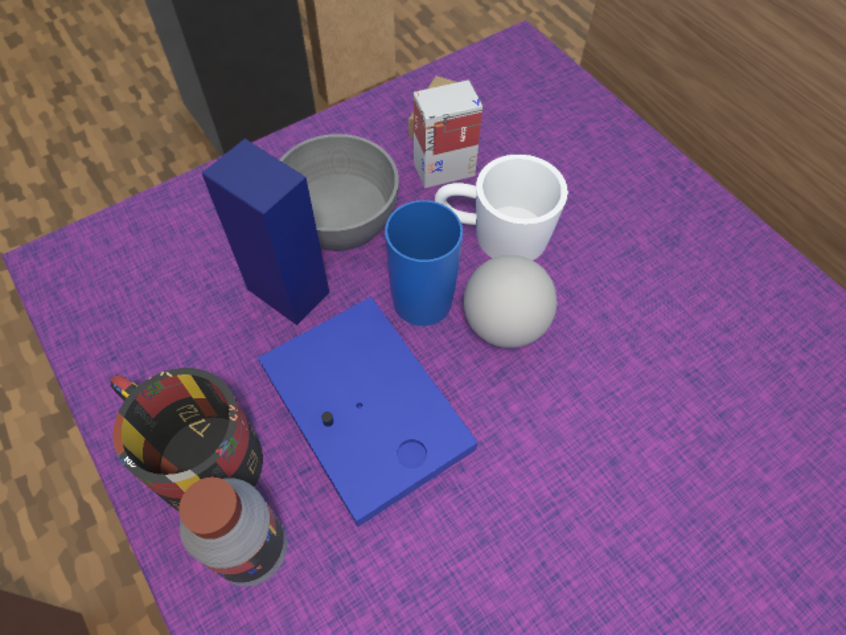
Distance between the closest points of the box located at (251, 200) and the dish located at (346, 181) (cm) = 1.6
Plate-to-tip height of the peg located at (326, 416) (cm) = 0.9
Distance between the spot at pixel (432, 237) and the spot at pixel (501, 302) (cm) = 8.1
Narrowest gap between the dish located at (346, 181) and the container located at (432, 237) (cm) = 3.8
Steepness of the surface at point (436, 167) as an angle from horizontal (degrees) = 90
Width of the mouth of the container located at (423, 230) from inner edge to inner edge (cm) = 5.1
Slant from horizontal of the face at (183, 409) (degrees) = 90
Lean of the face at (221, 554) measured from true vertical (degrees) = 28
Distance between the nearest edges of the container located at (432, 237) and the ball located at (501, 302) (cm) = 0.8
